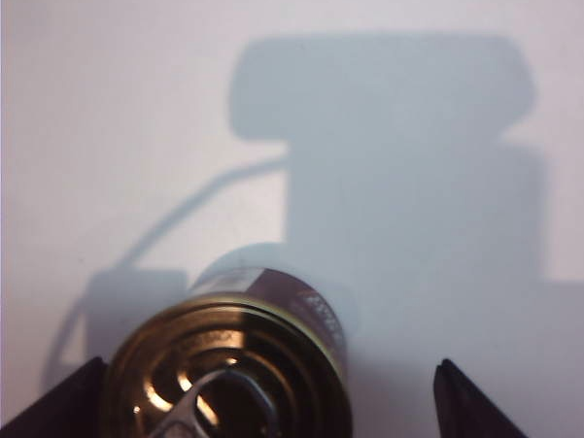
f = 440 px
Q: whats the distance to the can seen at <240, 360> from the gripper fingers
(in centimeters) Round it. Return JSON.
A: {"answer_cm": 1}
